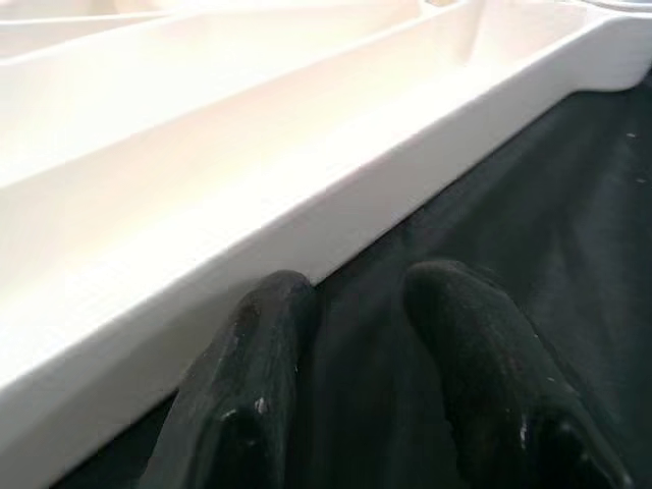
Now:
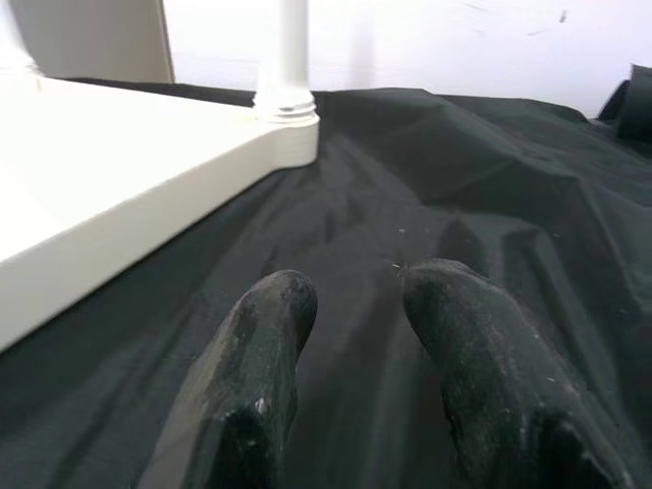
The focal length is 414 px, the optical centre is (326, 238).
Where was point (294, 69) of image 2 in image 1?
out of view
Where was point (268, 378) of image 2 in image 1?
on the gripper
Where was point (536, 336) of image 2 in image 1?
on the gripper
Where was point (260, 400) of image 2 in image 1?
on the gripper
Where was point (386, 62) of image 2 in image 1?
out of view
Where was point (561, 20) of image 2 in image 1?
out of view
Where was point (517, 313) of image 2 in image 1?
on the gripper
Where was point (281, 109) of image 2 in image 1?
out of view
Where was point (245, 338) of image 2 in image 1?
on the gripper
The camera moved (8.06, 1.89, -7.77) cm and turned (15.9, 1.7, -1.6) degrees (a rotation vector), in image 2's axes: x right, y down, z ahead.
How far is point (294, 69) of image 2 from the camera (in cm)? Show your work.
Match in image 1: out of view, so can't triangulate
Depth: about 31.6 cm
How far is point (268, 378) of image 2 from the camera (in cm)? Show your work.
Match in image 1: it moves with the camera, so can't triangulate
Depth: about 6.2 cm
